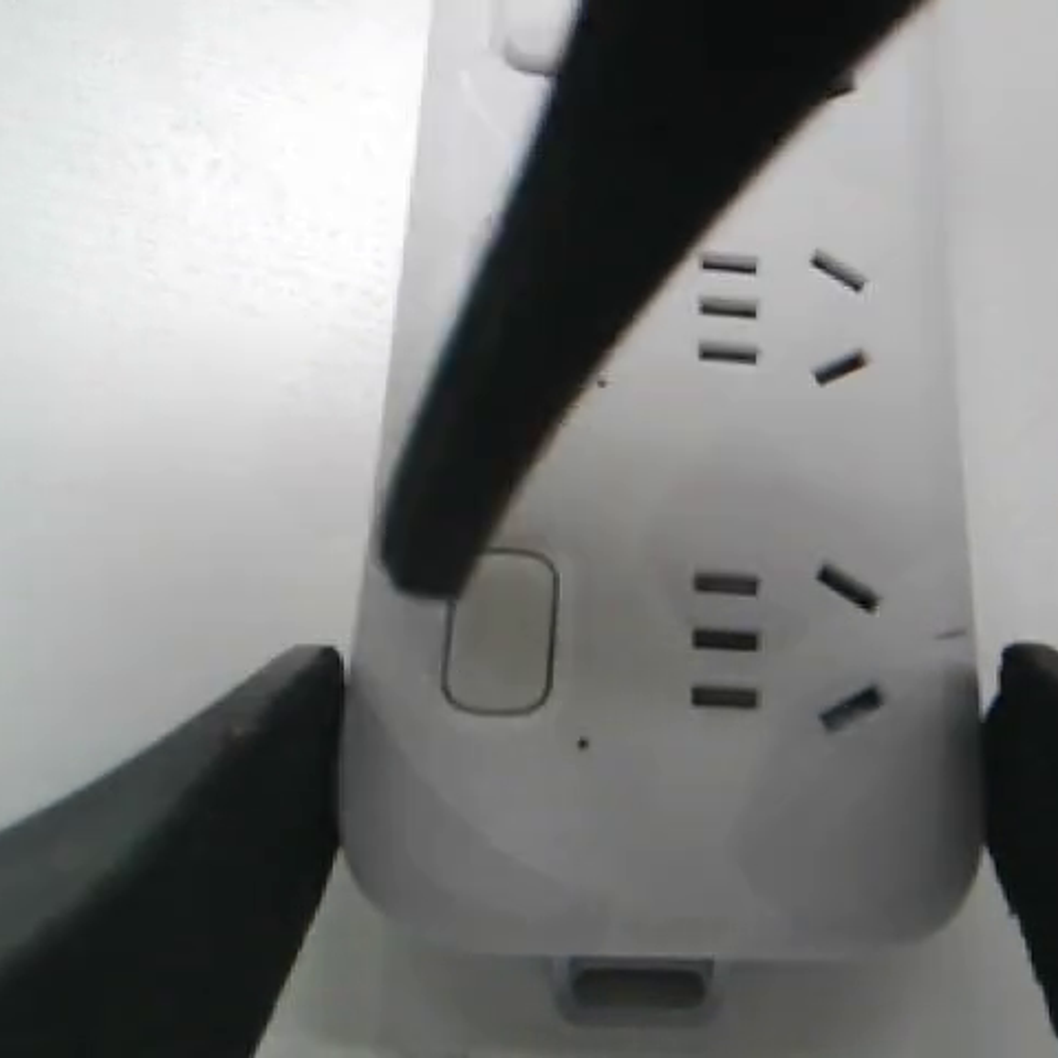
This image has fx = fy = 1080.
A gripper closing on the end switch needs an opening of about 1 cm.
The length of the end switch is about 2 cm.
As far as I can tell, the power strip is 11 cm from the camera.
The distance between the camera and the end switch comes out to 11 cm.
